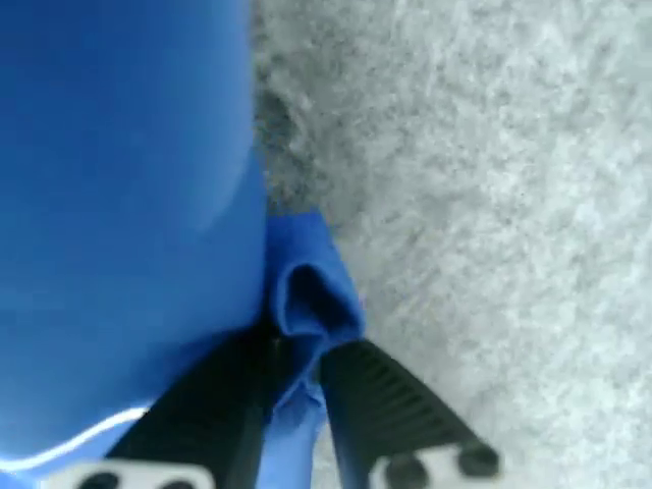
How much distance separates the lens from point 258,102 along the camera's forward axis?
12.5 cm

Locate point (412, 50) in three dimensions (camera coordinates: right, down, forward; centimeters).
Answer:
(2.3, -5.1, 12.0)

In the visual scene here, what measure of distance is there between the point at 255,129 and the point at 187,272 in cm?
4.5

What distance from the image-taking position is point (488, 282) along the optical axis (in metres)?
0.150

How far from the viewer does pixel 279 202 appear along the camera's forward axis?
13.7 cm

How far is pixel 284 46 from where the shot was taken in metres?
0.119

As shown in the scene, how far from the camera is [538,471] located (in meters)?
0.188

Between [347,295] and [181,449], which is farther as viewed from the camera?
[347,295]

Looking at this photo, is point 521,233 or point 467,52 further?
point 521,233

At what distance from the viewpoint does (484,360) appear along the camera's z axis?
0.537 ft

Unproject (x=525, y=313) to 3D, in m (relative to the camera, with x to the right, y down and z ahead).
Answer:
(0.068, 0.023, 0.156)

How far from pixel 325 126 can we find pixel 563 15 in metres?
0.067

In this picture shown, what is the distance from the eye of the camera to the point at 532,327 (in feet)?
0.519

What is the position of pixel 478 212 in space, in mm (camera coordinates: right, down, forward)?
(47, -10, 140)

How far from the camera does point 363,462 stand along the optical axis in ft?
0.267

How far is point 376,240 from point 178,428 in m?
0.079

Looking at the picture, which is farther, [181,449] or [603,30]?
[603,30]

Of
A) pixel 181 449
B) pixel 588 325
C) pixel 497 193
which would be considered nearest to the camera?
pixel 181 449

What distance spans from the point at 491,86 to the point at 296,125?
0.054 m

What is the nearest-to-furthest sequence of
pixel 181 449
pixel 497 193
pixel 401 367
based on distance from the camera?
pixel 181 449, pixel 401 367, pixel 497 193

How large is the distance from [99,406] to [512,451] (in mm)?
154

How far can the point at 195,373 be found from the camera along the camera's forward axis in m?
0.103

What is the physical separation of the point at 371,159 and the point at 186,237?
0.058m
